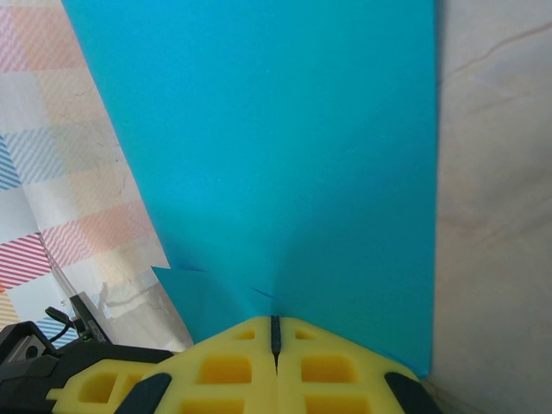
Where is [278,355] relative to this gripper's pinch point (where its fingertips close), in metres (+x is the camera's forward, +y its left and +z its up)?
(-0.024, 0.000, 0.005)

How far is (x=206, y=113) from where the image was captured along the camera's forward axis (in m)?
0.083

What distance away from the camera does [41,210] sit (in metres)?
0.430

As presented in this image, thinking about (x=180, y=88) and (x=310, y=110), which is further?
(x=180, y=88)

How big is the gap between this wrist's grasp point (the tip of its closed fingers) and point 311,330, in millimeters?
16

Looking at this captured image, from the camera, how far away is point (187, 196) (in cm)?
10.5

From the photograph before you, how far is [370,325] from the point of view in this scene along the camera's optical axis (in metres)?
0.069

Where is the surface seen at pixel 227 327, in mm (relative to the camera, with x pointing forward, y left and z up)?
(118, 16, -42)

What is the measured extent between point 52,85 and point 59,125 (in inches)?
1.10

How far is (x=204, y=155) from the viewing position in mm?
90

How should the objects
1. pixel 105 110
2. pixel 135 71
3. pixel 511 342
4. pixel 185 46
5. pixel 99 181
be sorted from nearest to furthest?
pixel 511 342 → pixel 185 46 → pixel 135 71 → pixel 105 110 → pixel 99 181

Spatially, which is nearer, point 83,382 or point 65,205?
point 83,382

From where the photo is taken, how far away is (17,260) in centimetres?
58.6

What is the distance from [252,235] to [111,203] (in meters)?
0.123

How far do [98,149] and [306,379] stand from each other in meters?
0.147

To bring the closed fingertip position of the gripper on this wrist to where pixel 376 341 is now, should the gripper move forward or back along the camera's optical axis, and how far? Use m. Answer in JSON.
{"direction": "back", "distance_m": 0.023}

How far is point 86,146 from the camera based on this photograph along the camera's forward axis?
0.180 metres

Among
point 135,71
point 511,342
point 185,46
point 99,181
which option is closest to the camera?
point 511,342

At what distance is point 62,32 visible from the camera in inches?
5.76

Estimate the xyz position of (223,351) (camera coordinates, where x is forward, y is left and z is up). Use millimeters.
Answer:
(71, 10, -30)

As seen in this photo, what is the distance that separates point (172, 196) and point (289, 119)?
0.200 feet

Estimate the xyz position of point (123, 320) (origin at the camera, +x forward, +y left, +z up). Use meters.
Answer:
(0.268, 0.118, -0.089)

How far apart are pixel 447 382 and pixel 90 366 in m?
0.112

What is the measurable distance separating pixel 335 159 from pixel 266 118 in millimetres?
18

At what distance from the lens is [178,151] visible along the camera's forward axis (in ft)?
0.324

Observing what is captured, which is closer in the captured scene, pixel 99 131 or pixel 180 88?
pixel 180 88

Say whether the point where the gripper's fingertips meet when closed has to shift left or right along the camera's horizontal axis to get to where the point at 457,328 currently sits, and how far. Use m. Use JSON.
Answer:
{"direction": "right", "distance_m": 0.029}
